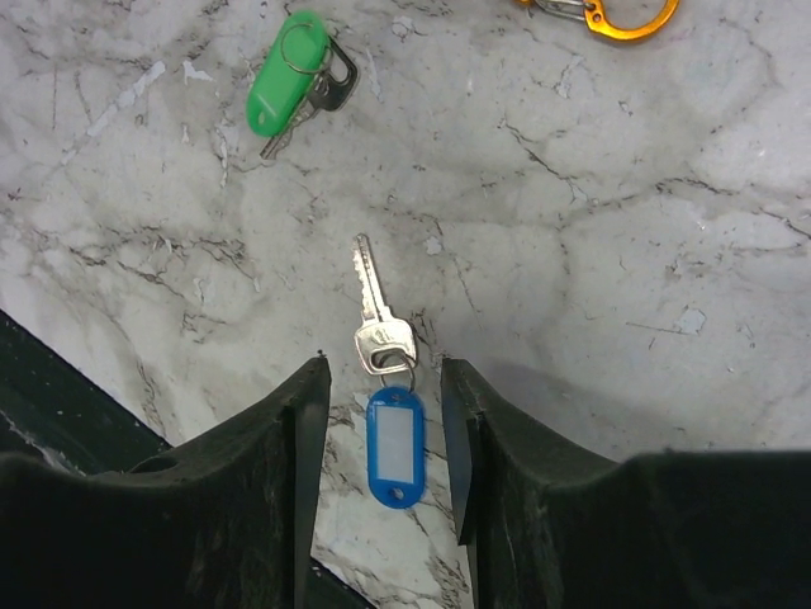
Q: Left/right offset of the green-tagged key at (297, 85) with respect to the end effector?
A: left by 32 millimetres
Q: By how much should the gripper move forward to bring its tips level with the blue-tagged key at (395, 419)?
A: ~6 millimetres
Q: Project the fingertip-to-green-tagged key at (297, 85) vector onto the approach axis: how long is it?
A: ~97 millimetres
